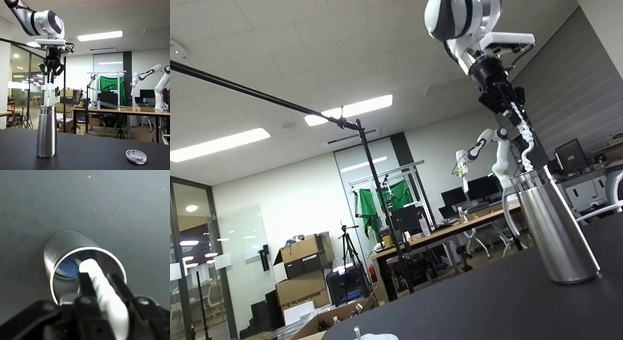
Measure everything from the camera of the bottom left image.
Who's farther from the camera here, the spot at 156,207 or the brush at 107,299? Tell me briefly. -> the spot at 156,207
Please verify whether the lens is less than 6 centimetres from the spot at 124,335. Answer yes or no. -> no
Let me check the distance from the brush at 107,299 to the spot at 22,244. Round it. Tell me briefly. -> The distance is about 39 centimetres.
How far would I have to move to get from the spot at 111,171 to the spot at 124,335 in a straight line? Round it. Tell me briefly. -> Around 42 centimetres, point to point.
